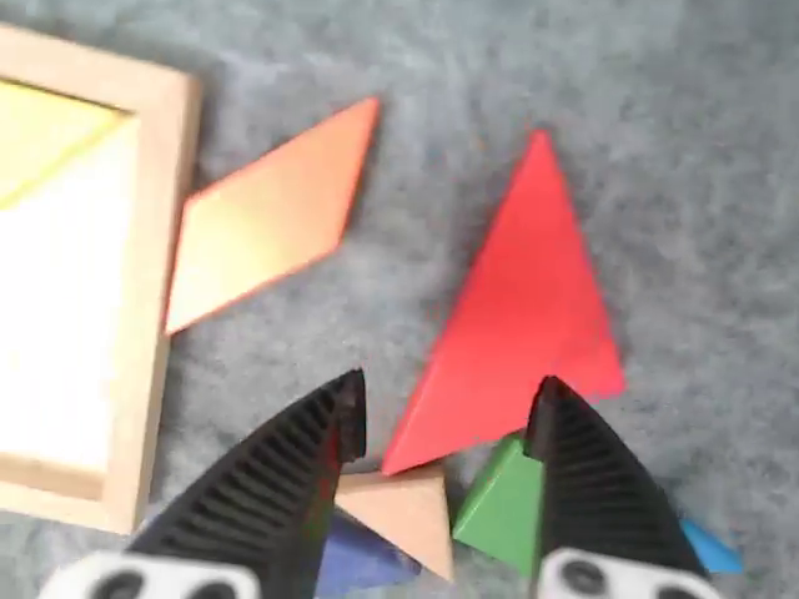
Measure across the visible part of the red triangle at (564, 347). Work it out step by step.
Real span ≈ 4.7 cm
Opposite edges: (459, 299), (622, 374)
Apparent span = √((622 − 459)² + (374 − 299)²) = 179 px
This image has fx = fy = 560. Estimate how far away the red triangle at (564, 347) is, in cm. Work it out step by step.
Distance = focal length × real span / apparent span = 560 × 4.7 / 179 = 14.7 cm
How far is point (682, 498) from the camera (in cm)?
16.3
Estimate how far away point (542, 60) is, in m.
0.127
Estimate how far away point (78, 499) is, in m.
0.153
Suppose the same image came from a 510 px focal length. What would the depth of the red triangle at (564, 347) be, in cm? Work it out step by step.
Distance = focal length × real span / apparent span = 510 × 4.7 / 179 = 13.4 cm
